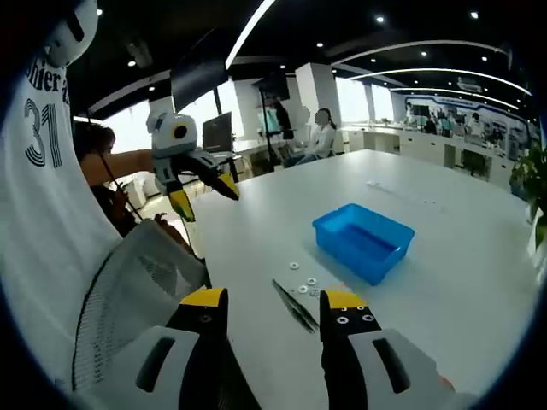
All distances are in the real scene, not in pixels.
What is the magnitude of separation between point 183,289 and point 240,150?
7.159 feet

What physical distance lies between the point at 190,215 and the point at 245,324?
0.175m

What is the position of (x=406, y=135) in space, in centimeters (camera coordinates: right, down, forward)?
(189.0, -106.4, 194.5)

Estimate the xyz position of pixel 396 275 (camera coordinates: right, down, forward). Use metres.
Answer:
(0.203, 0.112, 0.240)

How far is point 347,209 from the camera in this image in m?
0.378

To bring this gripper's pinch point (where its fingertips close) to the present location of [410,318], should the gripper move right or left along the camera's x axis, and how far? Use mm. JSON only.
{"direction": "right", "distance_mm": 185}

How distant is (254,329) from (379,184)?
614 millimetres

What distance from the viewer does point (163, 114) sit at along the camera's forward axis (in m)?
0.223

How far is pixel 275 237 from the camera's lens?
1.342 feet

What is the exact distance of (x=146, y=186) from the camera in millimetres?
3628

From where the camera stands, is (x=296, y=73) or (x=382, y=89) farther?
(x=382, y=89)

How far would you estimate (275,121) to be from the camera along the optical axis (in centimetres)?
190.7

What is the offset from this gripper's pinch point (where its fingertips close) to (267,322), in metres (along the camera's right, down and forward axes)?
(-0.016, 0.099, 0.094)

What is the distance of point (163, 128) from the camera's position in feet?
0.734

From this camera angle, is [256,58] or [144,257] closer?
[144,257]

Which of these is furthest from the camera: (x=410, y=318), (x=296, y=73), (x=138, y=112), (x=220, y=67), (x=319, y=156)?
(x=296, y=73)

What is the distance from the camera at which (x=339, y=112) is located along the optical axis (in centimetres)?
393.1

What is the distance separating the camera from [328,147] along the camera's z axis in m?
2.201

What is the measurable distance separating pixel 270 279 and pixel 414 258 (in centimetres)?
27.6

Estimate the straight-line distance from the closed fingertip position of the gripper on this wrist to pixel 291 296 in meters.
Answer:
0.151

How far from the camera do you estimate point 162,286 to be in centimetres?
22.7

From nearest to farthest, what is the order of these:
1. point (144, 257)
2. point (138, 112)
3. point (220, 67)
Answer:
point (144, 257) < point (220, 67) < point (138, 112)

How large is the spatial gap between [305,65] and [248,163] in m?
2.897

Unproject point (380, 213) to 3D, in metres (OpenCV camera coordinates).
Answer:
(0.275, 0.011, 0.417)

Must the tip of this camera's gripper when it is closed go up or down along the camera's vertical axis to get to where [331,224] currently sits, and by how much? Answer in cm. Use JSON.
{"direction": "up", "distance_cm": 3.0}

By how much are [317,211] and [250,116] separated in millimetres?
4161

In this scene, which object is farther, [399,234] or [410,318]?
[399,234]
